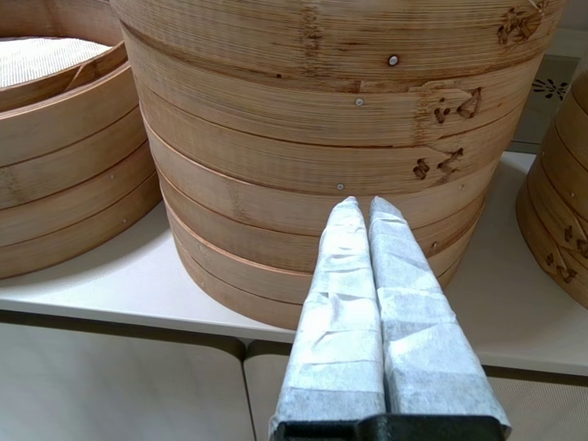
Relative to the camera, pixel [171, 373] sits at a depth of 32.6 centimeters.
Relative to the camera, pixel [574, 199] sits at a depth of 25.0 centimeters.
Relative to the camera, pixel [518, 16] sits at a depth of 14.4 centimeters.
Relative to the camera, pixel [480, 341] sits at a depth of 25.7 centimeters.
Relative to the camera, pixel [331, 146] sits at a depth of 16.9 centimeters.
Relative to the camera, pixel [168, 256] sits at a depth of 30.5 centimeters.
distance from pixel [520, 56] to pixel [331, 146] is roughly 8.5 centimeters
